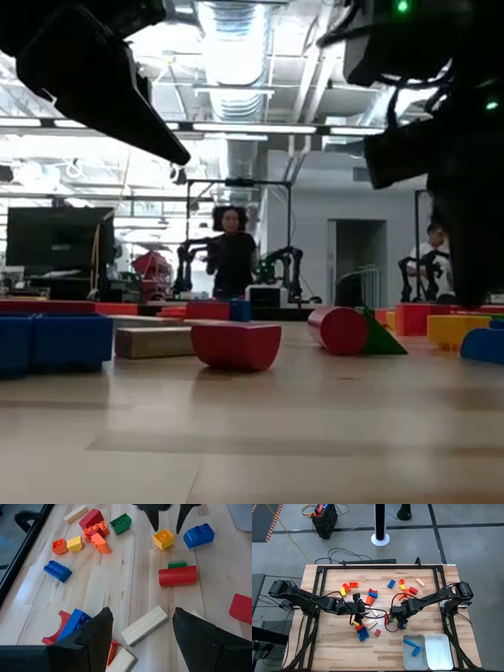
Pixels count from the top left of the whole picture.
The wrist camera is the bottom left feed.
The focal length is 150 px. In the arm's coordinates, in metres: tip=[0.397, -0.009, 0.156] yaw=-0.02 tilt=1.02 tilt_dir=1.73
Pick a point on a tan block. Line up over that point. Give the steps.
Tan block: pixel (144, 626)
Going straight down, the gripper lands at: (161, 658)
Error right in the image ≈ -0.019 m
Error up in the image ≈ 0.045 m
Image right, in the arm's axes = (cos(yaw), sin(yaw)) = (cos(-0.02), sin(-0.02)) = (1.000, -0.020)
Image up, in the arm's axes = (-sin(yaw), cos(yaw)) = (0.020, 1.000)
Move = error right × image right + error up × image up = -0.019 × (1.000, -0.020) + 0.045 × (0.020, 1.000) = (-0.018, 0.045) m
New position = tip + move = (0.397, -0.009) + (-0.018, 0.045) = (0.379, 0.036) m
Distance to move = √((-0.018)² + 0.045²) = 0.048 m
Lined up before the move (within 0.02 m)? 0.048 ≥ 0.02, so no
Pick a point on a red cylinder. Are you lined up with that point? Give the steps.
Red cylinder: pixel (177, 575)
Going straight down, the gripper lands at: (161, 658)
Error right in the image ≈ 0.045 m
Error up in the image ≈ 0.119 m
Image right, in the arm's axes = (cos(yaw), sin(yaw)) = (cos(-0.02), sin(-0.02)) = (1.000, -0.020)
Image up, in the arm's axes = (-sin(yaw), cos(yaw)) = (0.020, 1.000)
Move = error right × image right + error up × image up = 0.045 × (1.000, -0.020) + 0.119 × (0.020, 1.000) = (0.047, 0.118) m
New position = tip + move = (0.397, -0.009) + (0.047, 0.118) = (0.444, 0.109) m
Distance to move = √(0.047² + 0.118²) = 0.127 m
Lined up (within 0.02 m)? 0.127 ≥ 0.02, so no
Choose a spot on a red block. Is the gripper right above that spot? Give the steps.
Red block: pixel (247, 608)
Going straight down, the gripper lands at: (161, 658)
Error right in the image ≈ 0.124 m
Error up in the image ≈ 0.050 m
Image right, in the arm's axes = (cos(yaw), sin(yaw)) = (cos(-0.02), sin(-0.02)) = (1.000, -0.020)
Image up, in the arm's axes = (-sin(yaw), cos(yaw)) = (0.020, 1.000)
Move = error right × image right + error up × image up = 0.124 × (1.000, -0.020) + 0.050 × (0.020, 1.000) = (0.125, 0.048) m
New position = tip + move = (0.397, -0.009) + (0.125, 0.048) = (0.522, 0.039) m
Distance to move = √(0.125² + 0.048²) = 0.134 m
Lined up (within 0.02 m)? 0.134 ≥ 0.02, so no
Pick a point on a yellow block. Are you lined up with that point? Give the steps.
Yellow block: pixel (163, 538)
Going straight down, the gripper lands at: (161, 658)
Error right in the image ≈ 0.036 m
Error up in the image ≈ 0.214 m
Image right, in the arm's axes = (cos(yaw), sin(yaw)) = (cos(-0.02), sin(-0.02)) = (1.000, -0.020)
Image up, in the arm's axes = (-sin(yaw), cos(yaw)) = (0.020, 1.000)
Move = error right × image right + error up × image up = 0.036 × (1.000, -0.020) + 0.214 × (0.020, 1.000) = (0.040, 0.213) m
New position = tip + move = (0.397, -0.009) + (0.040, 0.213) = (0.437, 0.204) m
Distance to move = √(0.040² + 0.213²) = 0.217 m
Lined up (within 0.02 m)? 0.217 ≥ 0.02, so no
